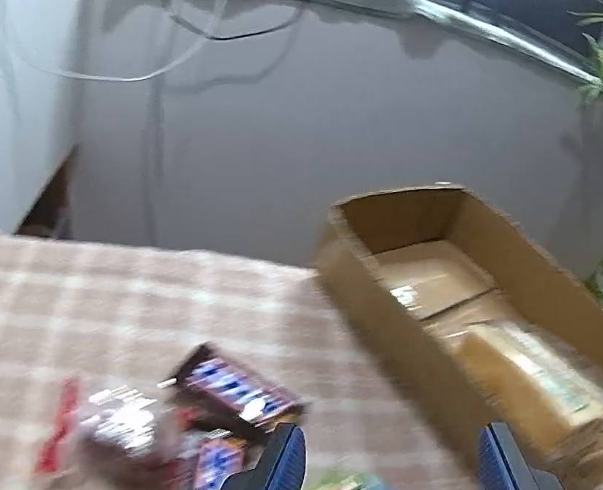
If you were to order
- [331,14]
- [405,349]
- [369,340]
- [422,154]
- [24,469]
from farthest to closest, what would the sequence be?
[422,154] > [331,14] > [369,340] > [405,349] > [24,469]

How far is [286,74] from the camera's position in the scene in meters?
0.63

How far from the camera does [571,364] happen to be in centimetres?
24.0

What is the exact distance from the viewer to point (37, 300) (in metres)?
0.27

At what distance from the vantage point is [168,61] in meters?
0.61

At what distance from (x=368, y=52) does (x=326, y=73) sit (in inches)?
2.65

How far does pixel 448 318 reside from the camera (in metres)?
0.34

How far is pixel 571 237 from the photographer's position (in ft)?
2.71

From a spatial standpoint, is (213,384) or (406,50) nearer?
(213,384)

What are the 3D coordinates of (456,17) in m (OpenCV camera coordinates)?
(0.204, -0.339, 0.569)

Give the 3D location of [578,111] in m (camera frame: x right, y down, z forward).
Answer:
(0.458, -0.251, 0.650)

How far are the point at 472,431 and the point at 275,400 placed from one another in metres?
0.12

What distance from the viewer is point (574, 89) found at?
0.63 m

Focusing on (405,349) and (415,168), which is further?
(415,168)

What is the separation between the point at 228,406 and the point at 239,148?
1.746 ft

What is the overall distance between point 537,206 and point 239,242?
56.2 cm

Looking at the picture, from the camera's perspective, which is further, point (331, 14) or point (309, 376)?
point (331, 14)

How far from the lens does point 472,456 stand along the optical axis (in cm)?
23.6

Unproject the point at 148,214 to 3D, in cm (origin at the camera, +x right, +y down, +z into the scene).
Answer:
(-27.0, -5.9, 76.3)

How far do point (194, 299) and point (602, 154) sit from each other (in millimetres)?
773

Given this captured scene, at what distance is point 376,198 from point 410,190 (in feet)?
0.12

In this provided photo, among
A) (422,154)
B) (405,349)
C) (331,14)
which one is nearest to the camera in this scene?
(405,349)

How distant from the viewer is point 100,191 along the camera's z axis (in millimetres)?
730
